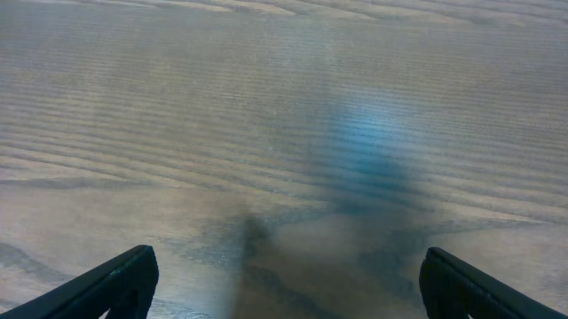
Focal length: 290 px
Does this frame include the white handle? No
I'd like the distance from the camera to the bluish sheen at column 373, row 142. Spell it out. It may not be in the frame, in which case answer unknown. Eight inches
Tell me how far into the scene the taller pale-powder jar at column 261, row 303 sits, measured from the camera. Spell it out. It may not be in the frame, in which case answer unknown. unknown
